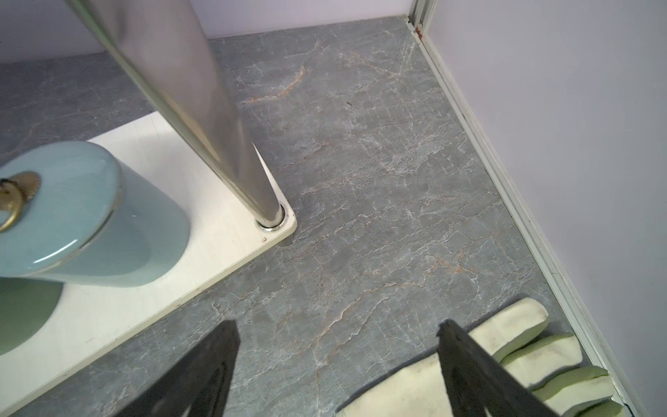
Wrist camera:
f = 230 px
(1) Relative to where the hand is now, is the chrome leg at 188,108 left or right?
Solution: left
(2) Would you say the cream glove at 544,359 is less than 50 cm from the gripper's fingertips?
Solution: yep
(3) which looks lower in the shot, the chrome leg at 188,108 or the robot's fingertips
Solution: the robot's fingertips
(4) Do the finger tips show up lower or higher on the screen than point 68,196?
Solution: lower
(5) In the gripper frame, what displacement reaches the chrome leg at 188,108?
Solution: left 6.1 cm / up 7.8 cm / forward 3.8 cm
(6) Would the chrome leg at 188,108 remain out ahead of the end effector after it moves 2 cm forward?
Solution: yep
